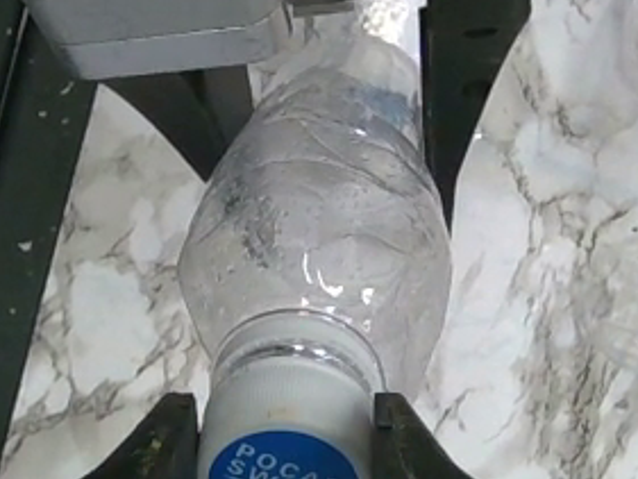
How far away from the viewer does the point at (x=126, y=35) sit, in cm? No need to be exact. 15 cm
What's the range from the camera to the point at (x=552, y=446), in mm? 423 mm
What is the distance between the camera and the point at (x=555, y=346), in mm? 420 mm
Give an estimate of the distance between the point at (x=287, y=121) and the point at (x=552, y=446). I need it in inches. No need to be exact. 11 in
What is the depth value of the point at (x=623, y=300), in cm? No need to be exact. 41 cm
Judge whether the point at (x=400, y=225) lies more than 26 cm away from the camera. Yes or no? no
